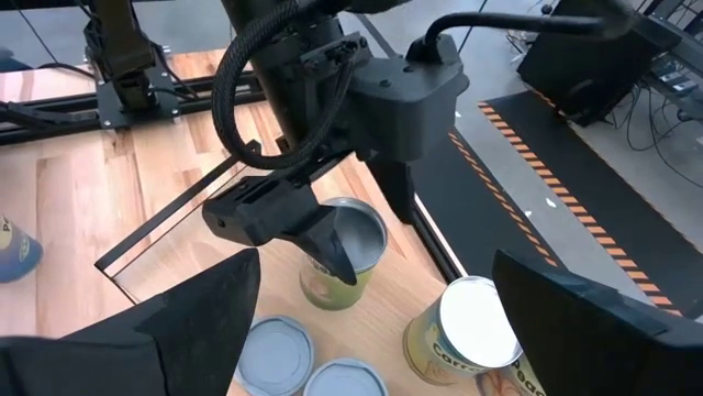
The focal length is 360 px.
Please say if the yellow-green labelled can at (x=459, y=340) is on the left or right of the tool.

right

Would the jaws have to travel up or down in the wrist-cam image to be aimed directly at the yellow-green labelled can at (x=459, y=340)?

down

I'd like the distance from the camera to the yellow-green labelled can at (x=459, y=340).

25.6 centimeters

